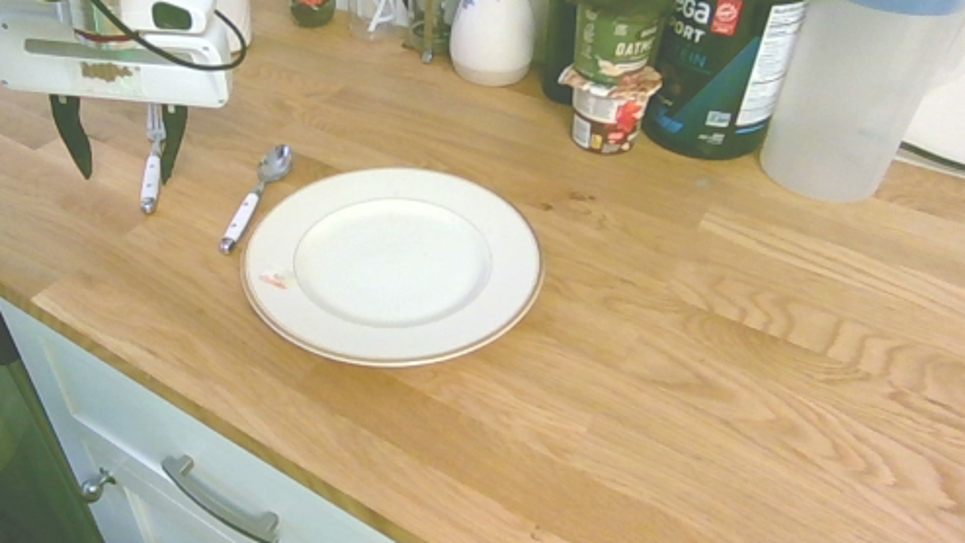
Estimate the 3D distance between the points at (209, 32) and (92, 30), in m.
0.09
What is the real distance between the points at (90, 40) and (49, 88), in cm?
7.5
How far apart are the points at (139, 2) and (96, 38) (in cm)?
5.4
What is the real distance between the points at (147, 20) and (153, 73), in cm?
6.0
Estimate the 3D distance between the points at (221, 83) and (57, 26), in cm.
13.8
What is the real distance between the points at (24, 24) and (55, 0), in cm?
13.8
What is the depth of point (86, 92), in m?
0.68
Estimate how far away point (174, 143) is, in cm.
72.1
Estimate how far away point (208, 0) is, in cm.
63.9
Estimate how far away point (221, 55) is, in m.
0.66
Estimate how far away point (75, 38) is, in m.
0.64
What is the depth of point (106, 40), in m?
0.63
